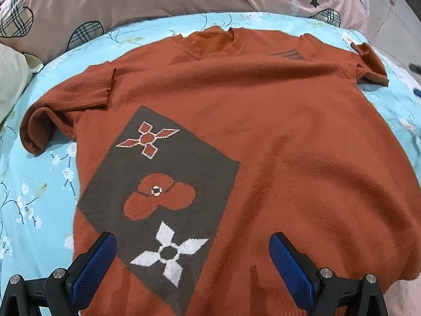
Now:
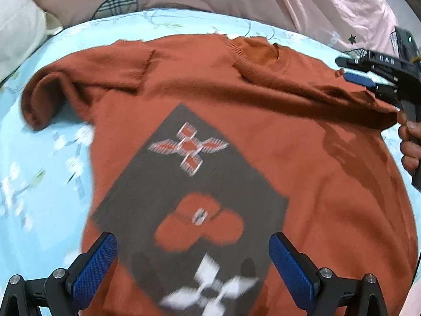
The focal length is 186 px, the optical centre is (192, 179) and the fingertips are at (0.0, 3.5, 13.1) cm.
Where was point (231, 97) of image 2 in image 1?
[185, 89]
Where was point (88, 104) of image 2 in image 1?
[71, 125]
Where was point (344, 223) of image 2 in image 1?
[310, 177]
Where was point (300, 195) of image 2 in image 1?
[253, 157]
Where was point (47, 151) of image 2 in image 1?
[47, 168]
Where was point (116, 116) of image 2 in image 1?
[91, 130]
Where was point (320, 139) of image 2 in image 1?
[278, 103]
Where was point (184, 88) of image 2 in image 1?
[143, 93]
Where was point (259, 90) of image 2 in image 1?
[212, 75]
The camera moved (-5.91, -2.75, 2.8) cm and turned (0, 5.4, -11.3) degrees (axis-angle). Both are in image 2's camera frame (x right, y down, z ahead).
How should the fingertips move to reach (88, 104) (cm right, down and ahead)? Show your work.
Same point in image 1: (71, 125)
Lens distortion: too large to triangulate
Depth by eye ≈ 18.1 cm
Right of the camera ≈ -12.3 cm
Down from the camera ≈ -8.9 cm
Offset = (right, down, depth) - fingertips = (-12.3, -8.9, 18.1) - (0.0, 3.5, 13.1) = (-12.3, -12.4, 5.0) cm
Is that point where the fingertips would close? no
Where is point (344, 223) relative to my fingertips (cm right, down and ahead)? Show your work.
Same point in image 1: (310, 177)
Lens distortion: too large to triangulate
Depth by eye ≈ 14.9 cm
Right of the camera ≈ 16.7 cm
Down from the camera ≈ 4.8 cm
Offset = (right, down, depth) - fingertips = (16.7, 4.8, 14.9) - (0.0, 3.5, 13.1) = (16.7, 1.3, 1.8) cm
Is that point where the fingertips would close? no
